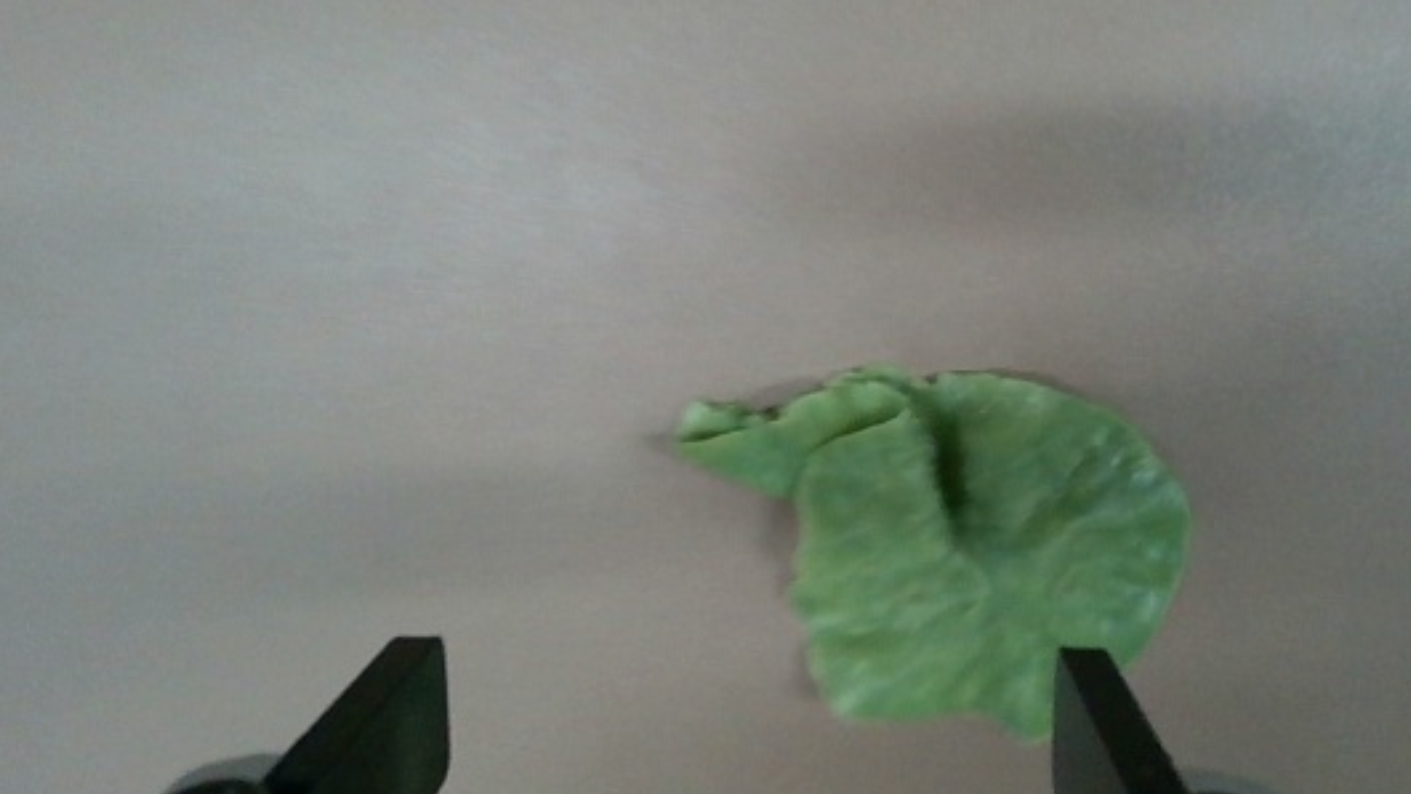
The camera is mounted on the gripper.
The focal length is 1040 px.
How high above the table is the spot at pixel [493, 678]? Its height is 0.0 centimeters.
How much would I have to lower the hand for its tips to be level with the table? The drop is 12.8 centimeters.
